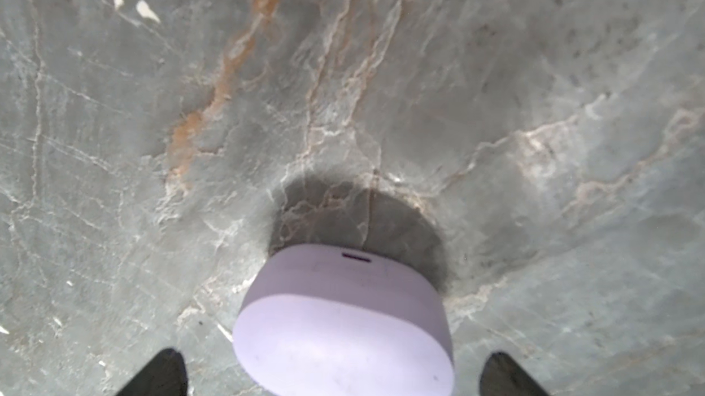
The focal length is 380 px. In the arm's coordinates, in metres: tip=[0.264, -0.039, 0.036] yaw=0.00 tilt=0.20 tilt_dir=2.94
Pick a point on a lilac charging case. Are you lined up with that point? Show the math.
Lilac charging case: pixel (342, 326)
Going straight down, the gripper lands at: (333, 361)
Gap right in the image ≈ 0.002 m
Gap up in the image ≈ 0.010 m
Image right, in the arm's axes = (cos(yaw), sin(yaw)) = (cos(0.00), sin(0.00)) = (1.000, 0.000)
Image up, in the arm's axes = (-sin(yaw), cos(yaw)) = (0.000, 1.000)
Move = gap right · image right + gap up · image up = 0.002 · (1.000, 0.000) + 0.010 · (0.000, 1.000) = (0.002, 0.010) m
Goal = tip + move = (0.264, -0.039) + (0.002, 0.010) = (0.266, -0.029) m
Length of the move = √(0.002² + 0.010²) = 0.010 m
Lined up (within 0.02 m)? 0.010 < 0.02, so yes
